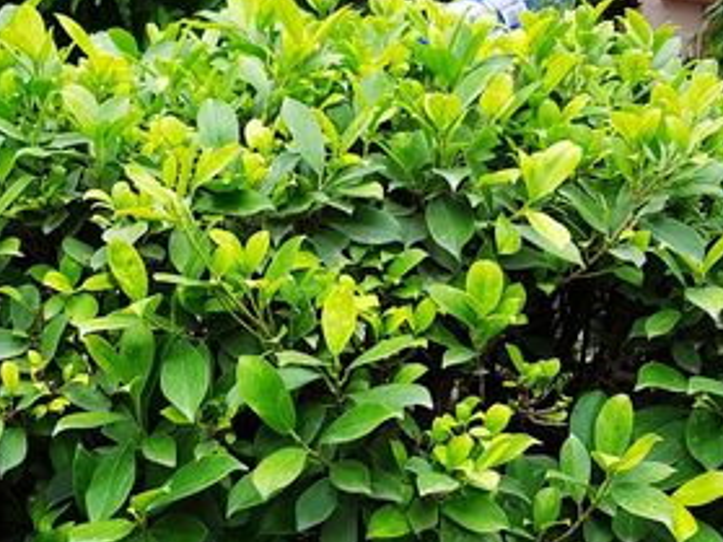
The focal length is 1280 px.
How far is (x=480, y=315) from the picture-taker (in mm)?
1523

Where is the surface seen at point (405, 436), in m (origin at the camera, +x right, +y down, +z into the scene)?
(0.05, 0.20, 1.56)

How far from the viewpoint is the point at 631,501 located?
1447 millimetres

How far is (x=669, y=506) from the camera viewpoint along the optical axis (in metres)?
1.43

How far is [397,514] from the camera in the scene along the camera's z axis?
1.44 m

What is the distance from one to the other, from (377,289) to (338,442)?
0.25m

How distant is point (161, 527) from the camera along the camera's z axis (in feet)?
4.70

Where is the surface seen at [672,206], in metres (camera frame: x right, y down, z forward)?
(0.40, -0.08, 1.71)

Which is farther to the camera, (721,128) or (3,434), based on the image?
(721,128)

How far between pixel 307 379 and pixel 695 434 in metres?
0.49

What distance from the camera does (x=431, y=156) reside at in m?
1.64

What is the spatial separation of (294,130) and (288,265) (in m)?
0.22

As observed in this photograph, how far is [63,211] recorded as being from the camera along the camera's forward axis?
1.64 meters

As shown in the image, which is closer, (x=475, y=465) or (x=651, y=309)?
(x=475, y=465)

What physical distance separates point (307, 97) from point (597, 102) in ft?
1.38

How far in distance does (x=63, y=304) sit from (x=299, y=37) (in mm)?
528

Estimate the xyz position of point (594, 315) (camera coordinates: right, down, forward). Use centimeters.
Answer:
(33, 6, 187)

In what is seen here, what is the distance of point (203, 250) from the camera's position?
4.78ft

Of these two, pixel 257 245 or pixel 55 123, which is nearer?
pixel 257 245

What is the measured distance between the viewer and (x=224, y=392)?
1.46 metres

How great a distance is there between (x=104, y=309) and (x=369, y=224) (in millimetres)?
345
